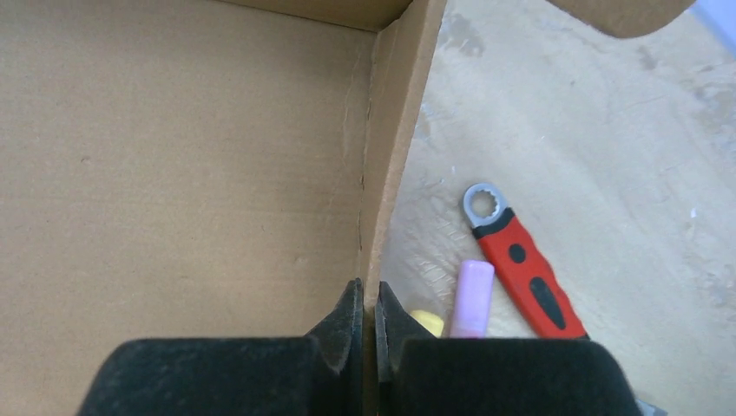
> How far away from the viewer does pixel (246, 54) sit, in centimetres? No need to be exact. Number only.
17
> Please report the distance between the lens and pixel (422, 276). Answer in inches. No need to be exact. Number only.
10
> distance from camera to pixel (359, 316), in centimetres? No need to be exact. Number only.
10
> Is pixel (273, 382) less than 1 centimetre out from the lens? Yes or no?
no
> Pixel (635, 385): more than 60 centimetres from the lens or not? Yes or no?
no
